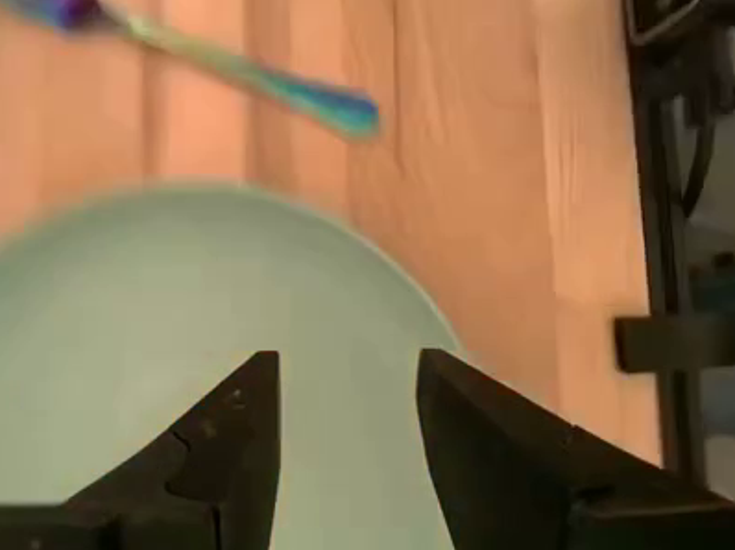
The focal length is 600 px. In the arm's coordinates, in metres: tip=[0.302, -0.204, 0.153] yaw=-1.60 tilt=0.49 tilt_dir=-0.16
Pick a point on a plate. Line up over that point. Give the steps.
Plate: at (89, 362)
Going straight down, the gripper lands at: (294, 368)
Offset right in the picture ~ -0.091 m
Offset up in the picture ~ 0.002 m
Picture right, in the arm's axes = (cos(yaw), sin(yaw)) = (cos(-1.60), sin(-1.60)) = (-0.029, -1.000)
Picture up, in the arm's axes = (-sin(yaw), cos(yaw)) = (1.000, -0.029)
Move = offset right * picture right + offset up * picture up = -0.091 * (-0.029, -1.000) + 0.002 * (1.000, -0.029) = (0.005, 0.091) m
Target = tip + move = (0.302, -0.204) + (0.005, 0.091) = (0.307, -0.113) m
Distance to move = sqrt(0.005**2 + 0.091**2) = 0.091 m
Lined up to begin with (within 0.02 m)? 0.091 >= 0.02, so no
